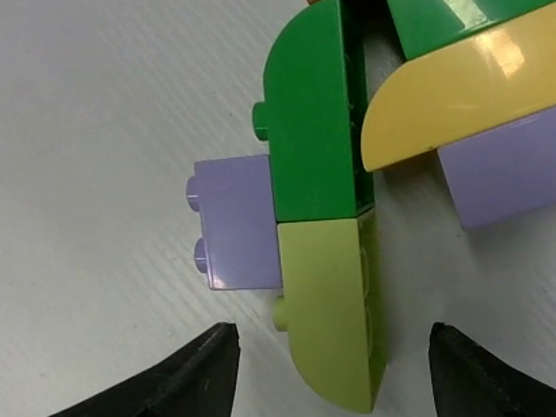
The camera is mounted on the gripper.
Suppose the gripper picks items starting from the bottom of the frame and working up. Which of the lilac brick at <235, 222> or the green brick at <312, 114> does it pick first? the lilac brick
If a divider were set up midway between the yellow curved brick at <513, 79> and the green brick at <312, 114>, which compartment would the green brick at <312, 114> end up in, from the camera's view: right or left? left
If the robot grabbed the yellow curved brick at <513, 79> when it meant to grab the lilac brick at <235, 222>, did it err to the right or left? right
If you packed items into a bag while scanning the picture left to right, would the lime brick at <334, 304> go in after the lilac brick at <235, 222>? yes
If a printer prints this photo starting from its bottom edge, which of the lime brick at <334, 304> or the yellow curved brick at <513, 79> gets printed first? the lime brick
